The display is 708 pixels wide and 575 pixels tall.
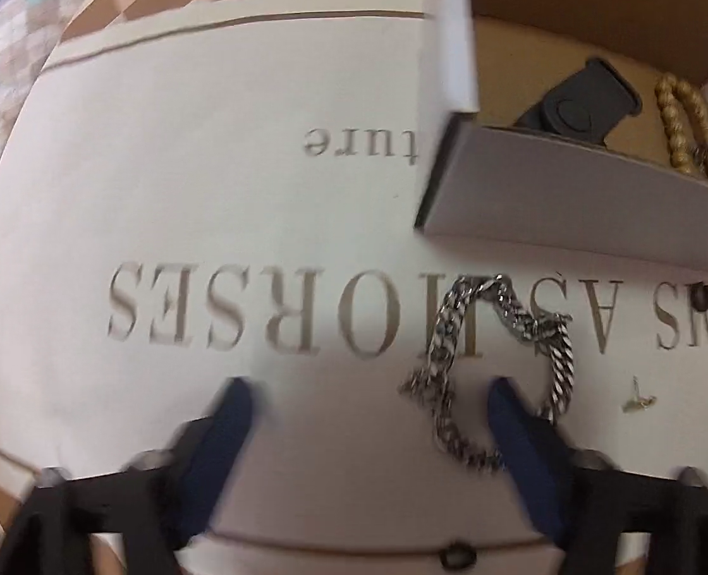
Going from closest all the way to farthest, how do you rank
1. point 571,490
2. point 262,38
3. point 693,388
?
point 571,490 → point 693,388 → point 262,38

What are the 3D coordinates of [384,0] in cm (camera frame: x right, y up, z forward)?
(1.3, 13.9, 15.1)

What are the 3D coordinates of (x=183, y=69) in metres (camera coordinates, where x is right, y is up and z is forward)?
(-0.082, 0.102, 0.150)

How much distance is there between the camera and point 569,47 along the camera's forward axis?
0.14m

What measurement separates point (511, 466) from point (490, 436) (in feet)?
0.10

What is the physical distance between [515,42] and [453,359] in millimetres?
144

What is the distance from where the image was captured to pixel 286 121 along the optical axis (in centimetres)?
14.2

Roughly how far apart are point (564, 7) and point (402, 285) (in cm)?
15.1

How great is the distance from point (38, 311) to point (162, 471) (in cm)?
12.4

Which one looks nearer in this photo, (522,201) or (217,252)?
(522,201)

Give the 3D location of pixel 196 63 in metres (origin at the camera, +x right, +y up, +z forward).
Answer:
(-0.075, 0.104, 0.150)

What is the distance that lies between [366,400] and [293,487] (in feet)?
0.14

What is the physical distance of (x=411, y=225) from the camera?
13.2 centimetres

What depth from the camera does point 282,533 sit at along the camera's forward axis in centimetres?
11.8

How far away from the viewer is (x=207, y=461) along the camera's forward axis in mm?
84

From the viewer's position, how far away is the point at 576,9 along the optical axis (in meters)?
0.12

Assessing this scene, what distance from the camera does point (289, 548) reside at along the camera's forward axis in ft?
0.39

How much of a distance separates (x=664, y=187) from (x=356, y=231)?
0.320 feet

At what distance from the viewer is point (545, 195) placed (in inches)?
3.39

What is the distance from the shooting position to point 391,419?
123mm

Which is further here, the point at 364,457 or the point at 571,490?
the point at 364,457

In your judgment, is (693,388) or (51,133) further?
(51,133)

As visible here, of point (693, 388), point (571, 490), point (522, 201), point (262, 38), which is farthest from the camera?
point (262, 38)
